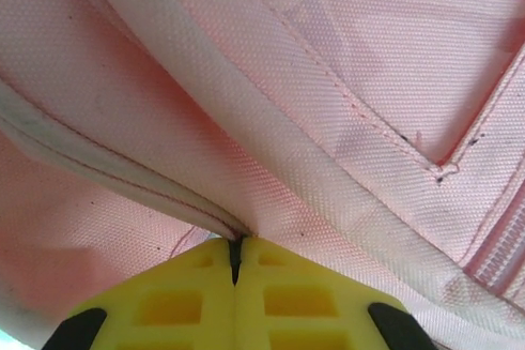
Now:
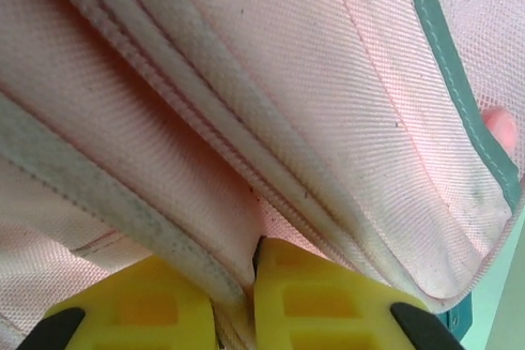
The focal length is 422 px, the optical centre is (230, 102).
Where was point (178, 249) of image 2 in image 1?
moved
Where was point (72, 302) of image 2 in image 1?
on the gripper
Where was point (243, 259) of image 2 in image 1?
moved
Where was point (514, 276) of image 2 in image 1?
out of view
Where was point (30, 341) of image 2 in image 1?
on the gripper
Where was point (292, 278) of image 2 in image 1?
on the gripper
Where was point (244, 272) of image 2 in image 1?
moved
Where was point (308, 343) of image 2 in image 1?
on the gripper
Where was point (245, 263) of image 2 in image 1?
moved
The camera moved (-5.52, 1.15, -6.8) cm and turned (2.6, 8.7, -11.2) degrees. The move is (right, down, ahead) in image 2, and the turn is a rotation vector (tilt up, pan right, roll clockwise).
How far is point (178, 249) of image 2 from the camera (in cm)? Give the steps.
Same point in image 1: it moved, so can't triangulate
Estimated depth ≈ 6.8 cm
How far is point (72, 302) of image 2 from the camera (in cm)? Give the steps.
Same point in image 1: it moves with the camera, so can't triangulate
Estimated depth ≈ 6.5 cm
